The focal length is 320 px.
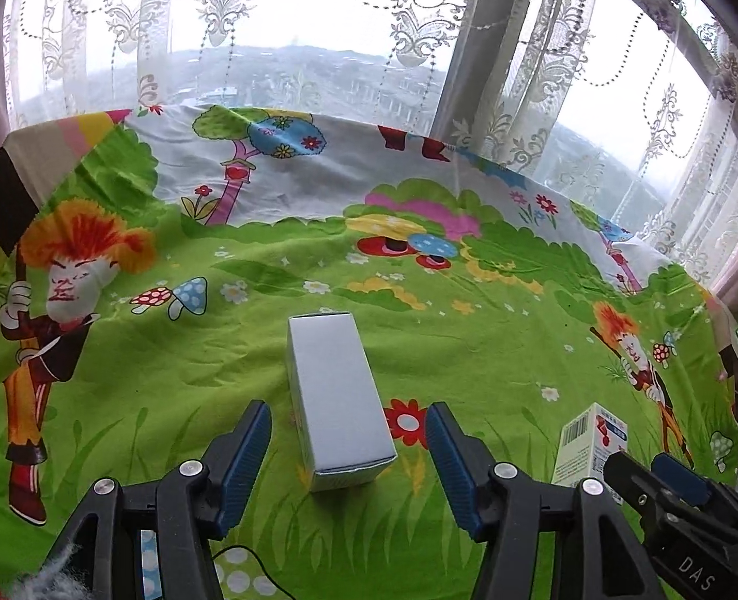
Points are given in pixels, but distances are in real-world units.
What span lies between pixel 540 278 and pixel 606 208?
323 mm

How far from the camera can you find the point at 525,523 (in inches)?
2.04

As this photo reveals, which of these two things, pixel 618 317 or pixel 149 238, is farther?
pixel 618 317

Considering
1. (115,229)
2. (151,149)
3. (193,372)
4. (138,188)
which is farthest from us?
(151,149)

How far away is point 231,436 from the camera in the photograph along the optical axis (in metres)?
0.085

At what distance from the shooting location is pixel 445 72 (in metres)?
0.362

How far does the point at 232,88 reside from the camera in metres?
0.342

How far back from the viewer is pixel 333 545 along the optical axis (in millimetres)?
119

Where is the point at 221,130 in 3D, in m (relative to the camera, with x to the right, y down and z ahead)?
(-0.179, -0.218, 0.330)

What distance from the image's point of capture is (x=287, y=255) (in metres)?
0.253

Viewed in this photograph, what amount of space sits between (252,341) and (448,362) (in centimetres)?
13.6

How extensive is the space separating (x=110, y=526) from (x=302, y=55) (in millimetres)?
482

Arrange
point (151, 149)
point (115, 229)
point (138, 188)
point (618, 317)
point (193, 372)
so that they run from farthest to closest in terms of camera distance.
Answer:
point (618, 317), point (151, 149), point (138, 188), point (115, 229), point (193, 372)

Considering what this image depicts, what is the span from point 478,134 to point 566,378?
36.3cm

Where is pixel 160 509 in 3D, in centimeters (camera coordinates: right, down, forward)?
(-4.7, 4.7, 5.0)

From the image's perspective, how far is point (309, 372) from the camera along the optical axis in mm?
142

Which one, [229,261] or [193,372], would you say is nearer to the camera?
[193,372]

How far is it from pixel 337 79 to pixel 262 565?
0.499m

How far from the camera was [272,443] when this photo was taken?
15.0cm

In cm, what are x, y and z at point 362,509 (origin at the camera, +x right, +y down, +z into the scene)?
(-0.2, 10.5, 13.6)

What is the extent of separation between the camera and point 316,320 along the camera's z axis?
16.4 centimetres

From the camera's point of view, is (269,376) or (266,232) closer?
(269,376)

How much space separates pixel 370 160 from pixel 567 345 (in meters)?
0.316
